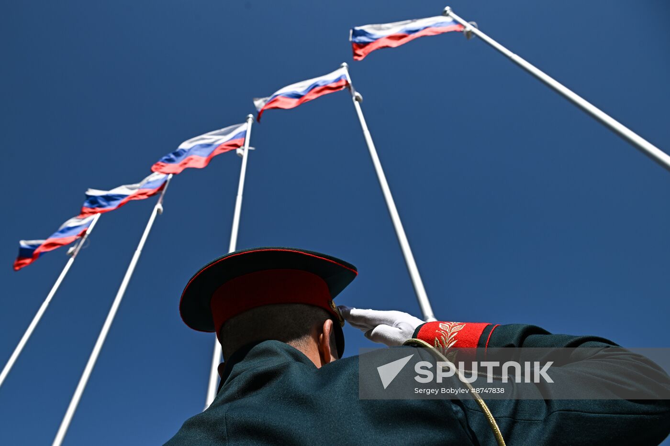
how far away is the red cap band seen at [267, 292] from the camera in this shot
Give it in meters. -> Close to 0.796 m.
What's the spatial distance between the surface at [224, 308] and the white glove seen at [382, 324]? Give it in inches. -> That's roughly 11.5 in.
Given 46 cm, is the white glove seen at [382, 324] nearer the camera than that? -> No
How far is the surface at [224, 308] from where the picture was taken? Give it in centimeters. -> The surface at [224, 308] sits about 81.7 cm away.
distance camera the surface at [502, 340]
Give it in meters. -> Its depth is about 0.742 m.
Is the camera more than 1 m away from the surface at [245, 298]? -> No
